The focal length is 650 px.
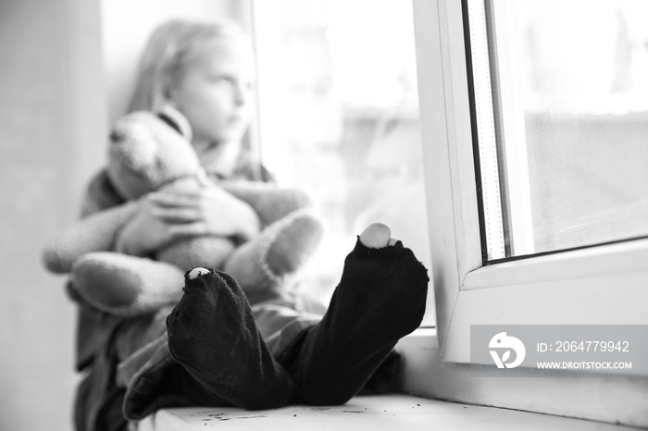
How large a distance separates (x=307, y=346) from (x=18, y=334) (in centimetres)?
104

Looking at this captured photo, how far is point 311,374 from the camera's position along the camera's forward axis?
2.02 ft

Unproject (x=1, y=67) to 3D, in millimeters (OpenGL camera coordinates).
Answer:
(-749, 343, -1514)

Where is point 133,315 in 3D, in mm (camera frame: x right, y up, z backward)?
(-250, -132, -856)

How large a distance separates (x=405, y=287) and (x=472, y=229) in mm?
95

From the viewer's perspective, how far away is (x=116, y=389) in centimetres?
84

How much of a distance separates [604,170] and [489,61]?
0.18m

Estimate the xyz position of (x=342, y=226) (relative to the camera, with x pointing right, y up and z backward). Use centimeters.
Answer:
(4, -2, -131)

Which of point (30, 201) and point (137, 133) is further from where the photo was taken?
point (30, 201)

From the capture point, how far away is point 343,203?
132cm

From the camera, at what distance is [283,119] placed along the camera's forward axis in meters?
1.38

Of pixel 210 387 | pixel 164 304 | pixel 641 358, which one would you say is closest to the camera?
pixel 641 358

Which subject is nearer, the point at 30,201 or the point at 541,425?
the point at 541,425

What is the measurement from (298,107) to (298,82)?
0.05 metres

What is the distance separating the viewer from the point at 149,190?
94 centimetres

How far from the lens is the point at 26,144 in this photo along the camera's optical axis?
1.50 meters

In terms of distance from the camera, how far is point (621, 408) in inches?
17.9

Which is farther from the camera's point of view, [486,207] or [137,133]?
[137,133]

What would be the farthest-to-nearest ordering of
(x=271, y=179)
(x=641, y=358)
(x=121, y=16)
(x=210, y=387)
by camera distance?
(x=121, y=16) → (x=271, y=179) → (x=210, y=387) → (x=641, y=358)

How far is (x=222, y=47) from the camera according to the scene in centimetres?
108

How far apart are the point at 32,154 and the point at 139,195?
0.68 m

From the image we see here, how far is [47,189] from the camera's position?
150 cm
